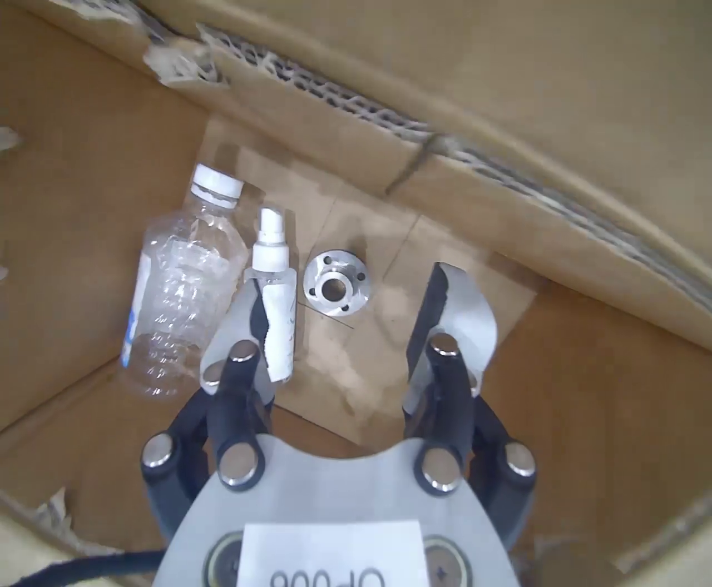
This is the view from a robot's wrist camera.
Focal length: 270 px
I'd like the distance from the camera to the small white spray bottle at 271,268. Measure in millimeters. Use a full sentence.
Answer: The camera is separated from the small white spray bottle at 271,268 by 191 mm.
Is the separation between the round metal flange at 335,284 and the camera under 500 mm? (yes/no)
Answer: Yes.
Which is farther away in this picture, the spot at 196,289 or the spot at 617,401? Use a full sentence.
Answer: Between the spot at 196,289 and the spot at 617,401, the more distant from the lens is the spot at 196,289.
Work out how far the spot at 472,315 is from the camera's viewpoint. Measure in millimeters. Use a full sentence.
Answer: The range from the camera to the spot at 472,315 is 95 mm.
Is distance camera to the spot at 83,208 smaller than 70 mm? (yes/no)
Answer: No.
